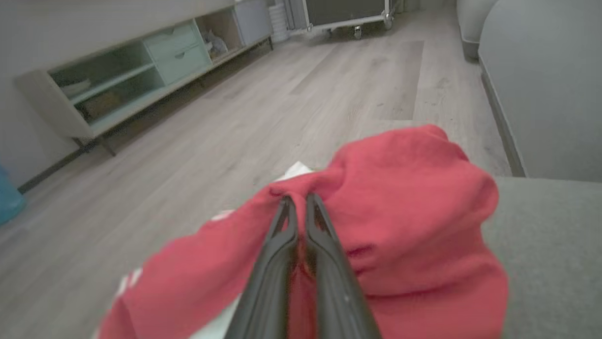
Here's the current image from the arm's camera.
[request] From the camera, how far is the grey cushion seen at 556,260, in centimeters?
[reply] 13.6 centimeters
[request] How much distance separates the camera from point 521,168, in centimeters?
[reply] 51.4 centimeters
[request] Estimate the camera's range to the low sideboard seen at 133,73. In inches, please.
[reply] 56.0 inches
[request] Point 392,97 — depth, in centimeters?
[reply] 118.2 centimeters
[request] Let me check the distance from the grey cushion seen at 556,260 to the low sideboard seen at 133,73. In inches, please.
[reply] 72.4 inches
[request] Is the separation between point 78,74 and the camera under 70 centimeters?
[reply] nope
